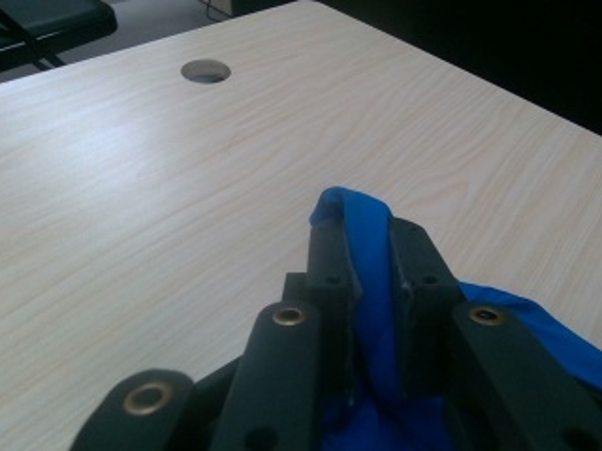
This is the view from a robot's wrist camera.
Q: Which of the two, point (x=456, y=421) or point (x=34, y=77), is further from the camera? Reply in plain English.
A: As for point (x=456, y=421) and point (x=34, y=77), the farther away is point (x=34, y=77).
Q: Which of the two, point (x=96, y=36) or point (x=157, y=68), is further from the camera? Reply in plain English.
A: As for point (x=96, y=36) and point (x=157, y=68), the farther away is point (x=96, y=36).
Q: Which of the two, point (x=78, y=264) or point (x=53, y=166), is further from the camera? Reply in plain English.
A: As for point (x=78, y=264) and point (x=53, y=166), the farther away is point (x=53, y=166).
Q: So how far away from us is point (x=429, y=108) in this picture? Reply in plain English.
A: Point (x=429, y=108) has a depth from the camera of 421 mm.
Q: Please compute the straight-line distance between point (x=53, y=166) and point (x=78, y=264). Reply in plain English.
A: The distance separating point (x=53, y=166) and point (x=78, y=264) is roughly 98 mm.
